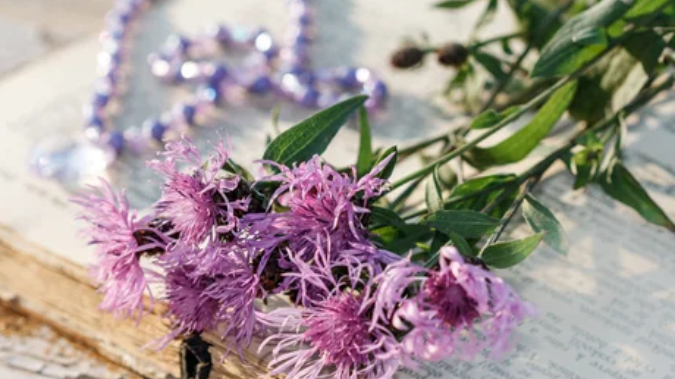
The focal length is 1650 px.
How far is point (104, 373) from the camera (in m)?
0.472
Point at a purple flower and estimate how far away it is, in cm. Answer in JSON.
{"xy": [333, 341], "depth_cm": 38.8}
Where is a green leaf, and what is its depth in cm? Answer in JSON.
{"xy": [586, 31], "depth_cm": 44.9}
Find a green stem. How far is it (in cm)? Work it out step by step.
Pixel: (486, 132)
Edges: (391, 190), (586, 66)
Span in the image = sqrt((586 - 391)^2 + (190 - 66)^2) = 231 px
Real span ≈ 6.2 cm
Depth = focal length * real span / span in the image = 1650 * 6.2 / 231 = 44.3 cm
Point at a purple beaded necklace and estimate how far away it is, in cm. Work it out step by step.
Pixel: (201, 66)
Edges: (31, 154), (313, 22)
Span in the image = sqrt((313 - 31)^2 + (154 - 22)^2) = 311 px
Real span ≈ 10.4 cm
Depth = focal length * real span / span in the image = 1650 * 10.4 / 311 = 55.2 cm
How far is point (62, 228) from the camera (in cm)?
48.0
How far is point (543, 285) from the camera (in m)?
0.444
